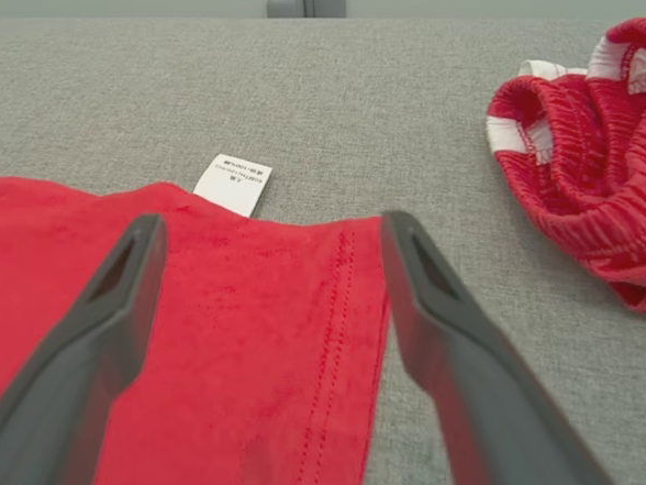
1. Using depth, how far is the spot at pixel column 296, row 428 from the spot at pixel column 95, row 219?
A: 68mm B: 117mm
B
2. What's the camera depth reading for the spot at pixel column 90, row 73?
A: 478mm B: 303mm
B
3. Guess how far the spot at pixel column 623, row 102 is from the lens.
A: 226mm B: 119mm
A
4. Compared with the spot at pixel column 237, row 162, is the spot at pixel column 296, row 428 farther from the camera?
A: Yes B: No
B
